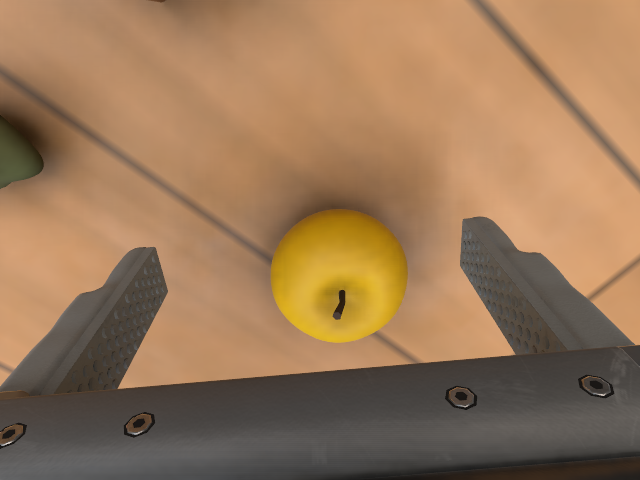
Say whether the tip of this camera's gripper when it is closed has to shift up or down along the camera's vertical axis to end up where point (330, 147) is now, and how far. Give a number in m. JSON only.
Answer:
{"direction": "up", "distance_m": 0.043}

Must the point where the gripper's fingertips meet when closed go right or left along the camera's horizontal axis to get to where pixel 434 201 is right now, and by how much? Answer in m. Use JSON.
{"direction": "right", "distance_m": 0.052}

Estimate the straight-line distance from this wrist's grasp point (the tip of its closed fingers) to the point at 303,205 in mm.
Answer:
31

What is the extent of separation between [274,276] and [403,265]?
0.160 ft

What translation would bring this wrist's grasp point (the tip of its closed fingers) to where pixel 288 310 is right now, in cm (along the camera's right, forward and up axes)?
(-0.9, 0.4, -2.1)

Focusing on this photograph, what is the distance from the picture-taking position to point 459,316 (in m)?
0.214

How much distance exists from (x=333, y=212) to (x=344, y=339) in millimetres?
50

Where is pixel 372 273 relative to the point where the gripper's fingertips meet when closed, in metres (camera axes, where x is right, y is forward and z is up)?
(0.022, -0.007, -0.006)

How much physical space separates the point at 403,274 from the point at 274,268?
0.160 ft

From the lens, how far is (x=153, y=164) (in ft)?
0.582

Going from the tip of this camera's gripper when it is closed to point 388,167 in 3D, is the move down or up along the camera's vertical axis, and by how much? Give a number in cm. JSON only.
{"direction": "up", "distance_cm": 3.6}

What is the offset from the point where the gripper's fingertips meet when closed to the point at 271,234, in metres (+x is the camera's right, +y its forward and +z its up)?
(-0.018, 0.029, 0.008)

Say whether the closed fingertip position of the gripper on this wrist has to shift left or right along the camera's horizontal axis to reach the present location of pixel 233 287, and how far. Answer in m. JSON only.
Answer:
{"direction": "left", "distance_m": 0.037}

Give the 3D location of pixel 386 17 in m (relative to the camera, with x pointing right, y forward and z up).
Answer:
(0.024, 0.157, 0.079)

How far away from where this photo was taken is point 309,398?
7.1cm

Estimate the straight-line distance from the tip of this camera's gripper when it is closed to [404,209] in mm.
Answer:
51

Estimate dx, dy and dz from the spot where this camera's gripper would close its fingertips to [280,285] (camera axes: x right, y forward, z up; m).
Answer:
(-0.011, 0.001, -0.011)

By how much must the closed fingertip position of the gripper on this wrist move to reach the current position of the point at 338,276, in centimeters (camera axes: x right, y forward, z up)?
(1.0, -0.7, -0.7)

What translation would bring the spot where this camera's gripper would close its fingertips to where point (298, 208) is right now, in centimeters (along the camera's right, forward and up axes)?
(-0.6, 2.4, 1.9)

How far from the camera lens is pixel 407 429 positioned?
0.064 metres
